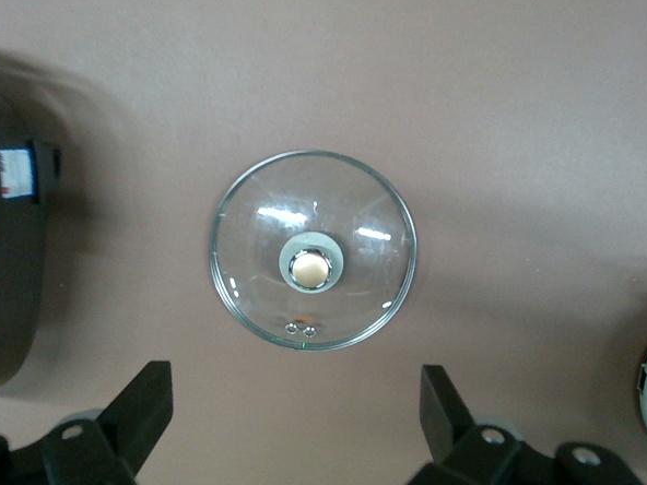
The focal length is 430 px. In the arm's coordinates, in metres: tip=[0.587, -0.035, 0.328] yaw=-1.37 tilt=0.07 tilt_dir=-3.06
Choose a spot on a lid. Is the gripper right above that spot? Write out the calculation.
Lid: at (313, 250)
Going straight down, the gripper lands at: (316, 242)
Gap right in the picture ≈ -0.003 m
Gap up in the picture ≈ -0.006 m
Picture right, in the arm's axes = (cos(yaw), sin(yaw)) = (cos(-1.37), sin(-1.37)) = (0.199, -0.980)
Picture up, in the arm's axes = (-sin(yaw), cos(yaw)) = (0.980, 0.199)
Move = gap right * picture right + gap up * picture up = -0.003 * (0.199, -0.980) + (-0.006) * (0.980, 0.199) = (-0.006, 0.002) m
Target = tip + move = (0.587, -0.035) + (-0.006, 0.002) = (0.581, -0.033) m
Distance to move = sqrt((-0.006)^2 + 0.002^2) = 0.006 m
Lined up (within 0.02 m)? 0.006 < 0.02, so yes
